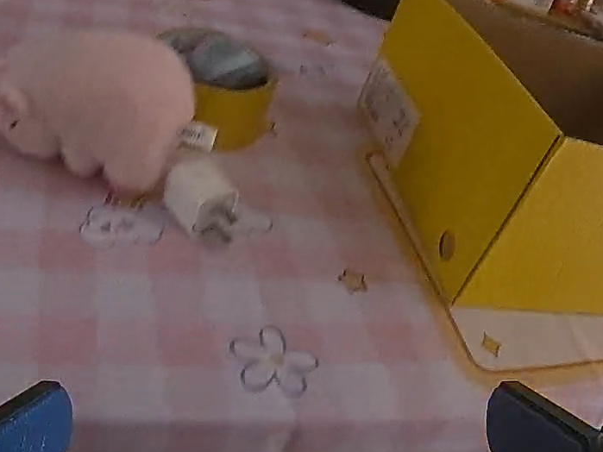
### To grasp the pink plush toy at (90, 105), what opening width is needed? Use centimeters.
About 7 centimeters across.

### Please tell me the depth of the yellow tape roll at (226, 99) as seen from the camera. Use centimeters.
37 centimeters from the camera.

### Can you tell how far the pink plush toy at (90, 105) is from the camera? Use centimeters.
Looks like 30 centimeters.

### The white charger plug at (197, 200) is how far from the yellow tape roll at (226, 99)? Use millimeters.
Approximately 83 millimeters.

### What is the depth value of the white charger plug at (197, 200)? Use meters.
Approximately 0.32 meters.

